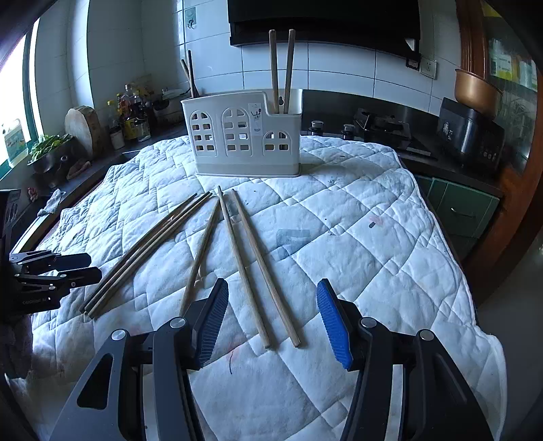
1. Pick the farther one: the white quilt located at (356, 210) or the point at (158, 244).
white quilt located at (356, 210)
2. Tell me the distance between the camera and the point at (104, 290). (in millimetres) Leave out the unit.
173
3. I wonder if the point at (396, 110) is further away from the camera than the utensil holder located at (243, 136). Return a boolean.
True
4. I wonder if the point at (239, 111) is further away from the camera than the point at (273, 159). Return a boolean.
False
